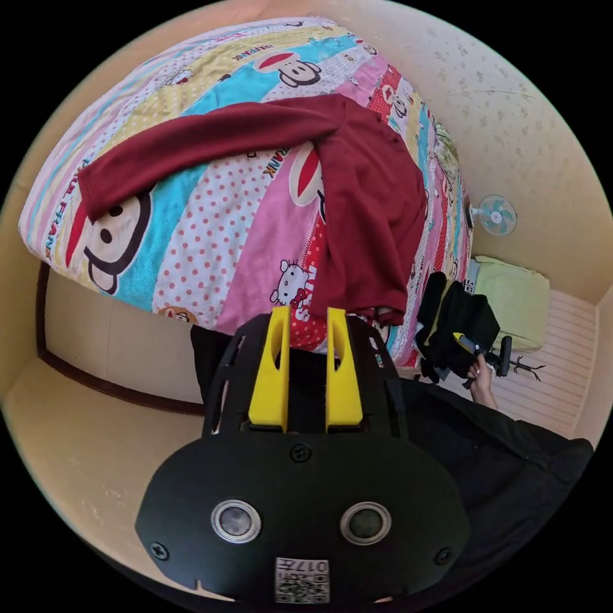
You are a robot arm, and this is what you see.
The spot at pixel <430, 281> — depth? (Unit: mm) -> 677 mm.
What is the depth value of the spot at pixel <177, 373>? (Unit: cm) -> 74.9 cm.
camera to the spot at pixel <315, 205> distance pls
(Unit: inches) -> 12.6 in.
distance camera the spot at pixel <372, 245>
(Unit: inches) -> 14.5 in.
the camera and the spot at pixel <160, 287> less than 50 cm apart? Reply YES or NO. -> YES.
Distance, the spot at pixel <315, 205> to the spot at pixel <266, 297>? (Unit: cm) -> 20.5 cm.
